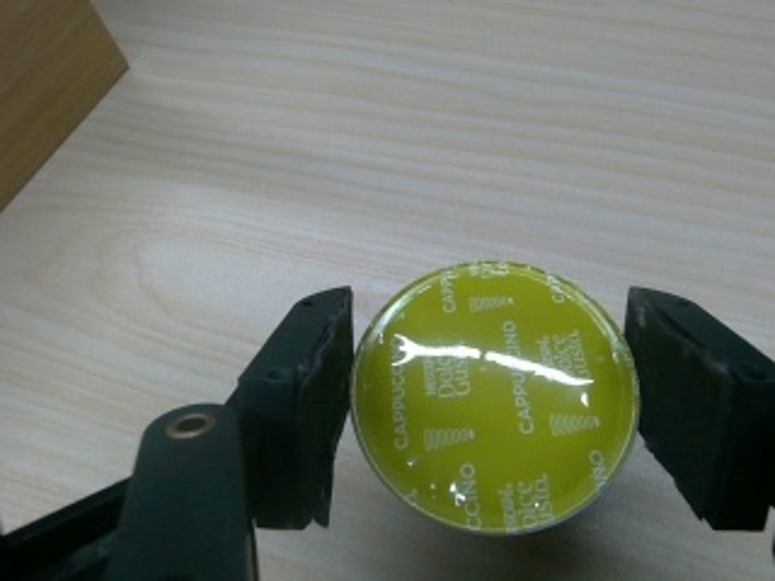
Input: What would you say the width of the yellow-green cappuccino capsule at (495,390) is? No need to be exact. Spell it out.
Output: Four centimetres
